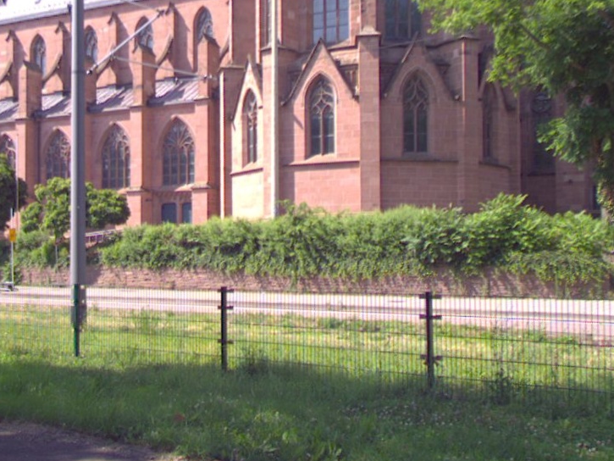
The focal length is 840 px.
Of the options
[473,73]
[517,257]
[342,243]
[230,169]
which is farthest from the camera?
[230,169]

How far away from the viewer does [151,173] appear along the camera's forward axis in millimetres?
57282

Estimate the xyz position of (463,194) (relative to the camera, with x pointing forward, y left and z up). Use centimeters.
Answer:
(4178, -722, 165)

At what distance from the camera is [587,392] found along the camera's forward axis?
9.16 metres

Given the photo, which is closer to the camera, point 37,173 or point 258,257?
point 258,257

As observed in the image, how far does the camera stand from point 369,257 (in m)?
33.3

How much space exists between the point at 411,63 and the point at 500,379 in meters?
33.0

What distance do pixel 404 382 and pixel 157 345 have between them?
5.77 metres

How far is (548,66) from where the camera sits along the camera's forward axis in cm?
3275

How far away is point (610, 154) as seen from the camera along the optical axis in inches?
1404

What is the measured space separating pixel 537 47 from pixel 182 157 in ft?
92.1

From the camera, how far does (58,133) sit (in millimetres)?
60126

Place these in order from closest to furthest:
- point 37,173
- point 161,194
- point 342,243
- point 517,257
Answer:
point 517,257 → point 342,243 → point 161,194 → point 37,173

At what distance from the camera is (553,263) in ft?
99.2

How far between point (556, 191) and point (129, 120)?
2705 centimetres

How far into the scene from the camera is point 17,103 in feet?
217

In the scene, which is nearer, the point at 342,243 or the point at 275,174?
the point at 342,243

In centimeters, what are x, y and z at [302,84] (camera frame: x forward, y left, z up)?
(4212, 33, 697)

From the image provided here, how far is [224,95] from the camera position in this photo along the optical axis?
46167 millimetres

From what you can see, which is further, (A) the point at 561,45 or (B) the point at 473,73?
(B) the point at 473,73

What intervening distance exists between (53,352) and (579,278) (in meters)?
21.7

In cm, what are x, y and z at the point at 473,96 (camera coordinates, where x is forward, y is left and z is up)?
(4226, -776, 624)

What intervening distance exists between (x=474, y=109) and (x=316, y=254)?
1239 cm
